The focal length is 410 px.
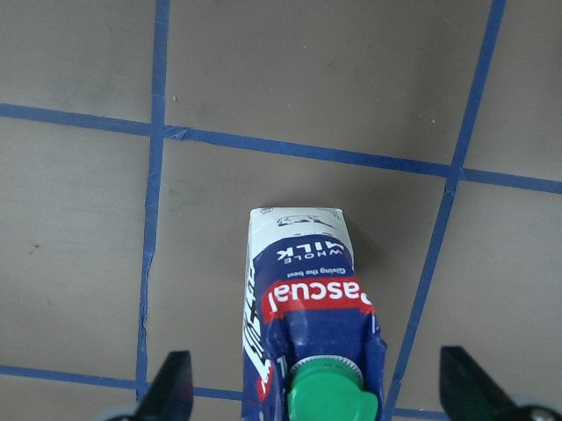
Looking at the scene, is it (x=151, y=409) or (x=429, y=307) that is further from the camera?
(x=429, y=307)

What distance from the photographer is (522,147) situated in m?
0.321

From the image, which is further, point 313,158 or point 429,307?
point 429,307

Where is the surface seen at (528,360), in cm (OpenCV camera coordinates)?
(22.8, 14.5, 38.0)

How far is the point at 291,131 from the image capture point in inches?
12.33

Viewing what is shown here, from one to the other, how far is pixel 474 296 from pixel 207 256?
0.776ft

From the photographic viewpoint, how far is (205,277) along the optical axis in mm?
348

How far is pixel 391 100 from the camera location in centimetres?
30.8

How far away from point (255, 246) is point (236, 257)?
10.3cm

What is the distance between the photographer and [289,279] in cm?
18.0

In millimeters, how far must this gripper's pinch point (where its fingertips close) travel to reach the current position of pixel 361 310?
28

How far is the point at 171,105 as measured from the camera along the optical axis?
30.6 cm

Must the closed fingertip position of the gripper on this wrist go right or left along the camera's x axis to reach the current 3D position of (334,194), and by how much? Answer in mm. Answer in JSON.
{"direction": "right", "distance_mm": 28}

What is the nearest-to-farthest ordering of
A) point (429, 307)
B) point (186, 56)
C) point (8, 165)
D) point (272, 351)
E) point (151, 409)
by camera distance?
point (151, 409) < point (272, 351) < point (186, 56) < point (8, 165) < point (429, 307)

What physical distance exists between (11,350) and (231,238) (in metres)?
0.230

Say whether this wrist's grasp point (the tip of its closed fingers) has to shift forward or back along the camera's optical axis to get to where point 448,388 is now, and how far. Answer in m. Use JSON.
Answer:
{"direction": "back", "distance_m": 0.022}

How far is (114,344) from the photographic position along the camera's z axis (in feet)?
1.200

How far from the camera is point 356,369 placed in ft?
0.537

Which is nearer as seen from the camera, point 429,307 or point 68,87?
point 68,87

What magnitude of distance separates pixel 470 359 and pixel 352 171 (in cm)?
20.5

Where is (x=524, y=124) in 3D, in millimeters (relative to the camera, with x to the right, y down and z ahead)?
(186, -65, 315)

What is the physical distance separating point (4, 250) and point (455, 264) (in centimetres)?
38.1

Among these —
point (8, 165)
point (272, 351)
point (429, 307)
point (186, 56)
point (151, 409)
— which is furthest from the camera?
point (429, 307)

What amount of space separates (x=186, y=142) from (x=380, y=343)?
0.217m

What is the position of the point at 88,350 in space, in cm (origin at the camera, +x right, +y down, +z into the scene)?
(-18.0, 12.9, 36.7)

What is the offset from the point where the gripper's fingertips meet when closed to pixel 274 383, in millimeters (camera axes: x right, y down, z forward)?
(-16, 15, 12)

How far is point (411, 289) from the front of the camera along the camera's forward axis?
355 mm
